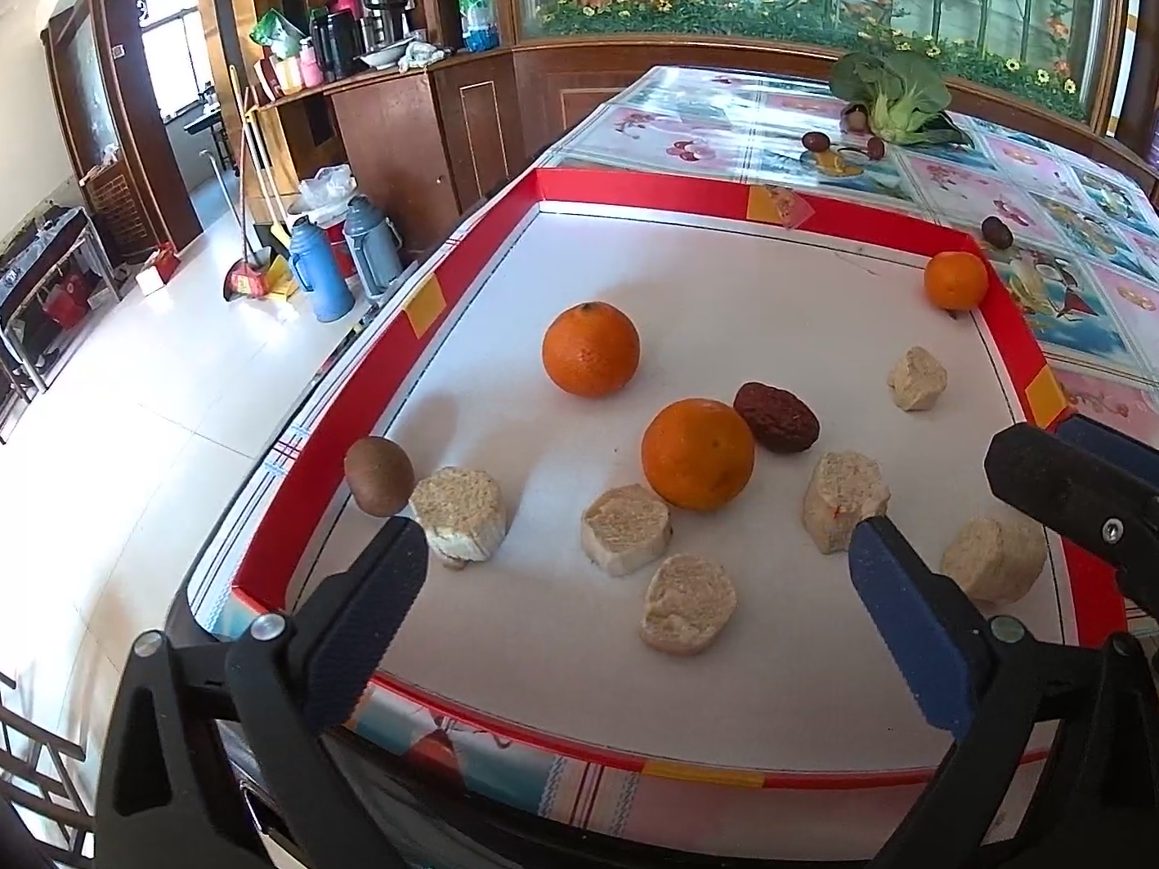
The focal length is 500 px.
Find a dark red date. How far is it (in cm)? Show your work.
Pixel: (775, 416)
Edge pixels: (742, 384), (808, 449)
Size in the image = sqrt((808 - 742)^2 + (449 - 384)^2) = 93 px
Physical size: about 3.1 cm
Depth = focal length * physical size / size in the image = 500 * 3.1 / 93 = 16.7 cm
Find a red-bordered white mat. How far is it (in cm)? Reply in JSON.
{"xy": [724, 193], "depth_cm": 25.9}
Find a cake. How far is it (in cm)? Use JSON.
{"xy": [460, 513], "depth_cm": 13.2}
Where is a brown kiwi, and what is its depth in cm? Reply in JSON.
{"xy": [378, 476], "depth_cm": 13.8}
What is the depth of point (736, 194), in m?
0.26
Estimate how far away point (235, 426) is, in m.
1.16
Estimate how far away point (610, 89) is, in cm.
122.4
